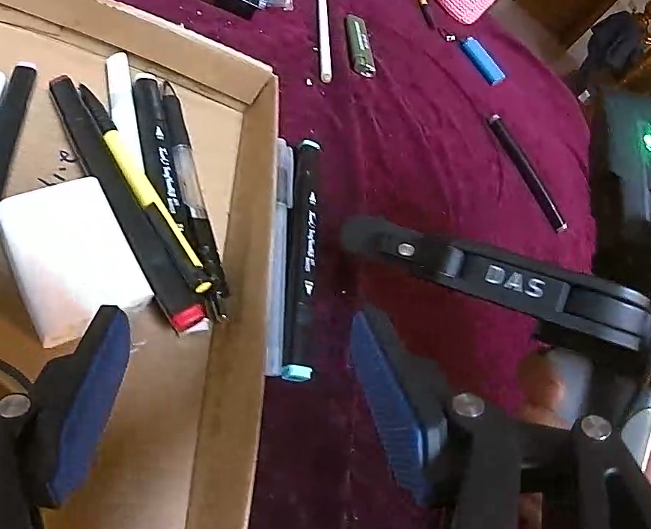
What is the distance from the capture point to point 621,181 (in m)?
0.15

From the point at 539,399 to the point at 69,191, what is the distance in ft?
0.71

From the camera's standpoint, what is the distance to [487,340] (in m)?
0.32

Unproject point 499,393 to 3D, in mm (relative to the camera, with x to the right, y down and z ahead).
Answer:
(127, 95, 306)

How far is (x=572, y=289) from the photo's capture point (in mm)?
146

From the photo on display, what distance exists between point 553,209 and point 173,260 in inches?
16.63

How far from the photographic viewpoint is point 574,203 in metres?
0.54

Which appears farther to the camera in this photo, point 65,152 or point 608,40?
point 608,40

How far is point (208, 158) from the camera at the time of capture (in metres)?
0.24

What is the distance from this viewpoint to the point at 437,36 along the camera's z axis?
0.51 metres

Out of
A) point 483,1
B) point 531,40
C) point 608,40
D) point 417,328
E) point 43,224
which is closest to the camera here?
point 43,224

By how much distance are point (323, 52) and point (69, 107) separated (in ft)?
0.74

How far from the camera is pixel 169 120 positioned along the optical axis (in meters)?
0.23

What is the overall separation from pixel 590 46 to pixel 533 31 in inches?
50.16

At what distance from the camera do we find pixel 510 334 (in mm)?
341

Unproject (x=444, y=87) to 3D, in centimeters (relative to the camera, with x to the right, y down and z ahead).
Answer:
(13.2, -18.1, 45.3)

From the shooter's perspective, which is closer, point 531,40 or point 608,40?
point 608,40

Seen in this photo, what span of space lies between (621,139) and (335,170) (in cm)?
18.8

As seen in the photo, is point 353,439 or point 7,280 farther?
point 353,439

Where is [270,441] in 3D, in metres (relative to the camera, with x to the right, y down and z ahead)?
(-0.023, 0.083, 0.203)

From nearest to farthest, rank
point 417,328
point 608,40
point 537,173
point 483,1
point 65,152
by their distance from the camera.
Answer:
point 65,152 < point 417,328 < point 537,173 < point 483,1 < point 608,40

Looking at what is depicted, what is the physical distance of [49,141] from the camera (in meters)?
0.19

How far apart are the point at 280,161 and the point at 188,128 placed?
5.9cm
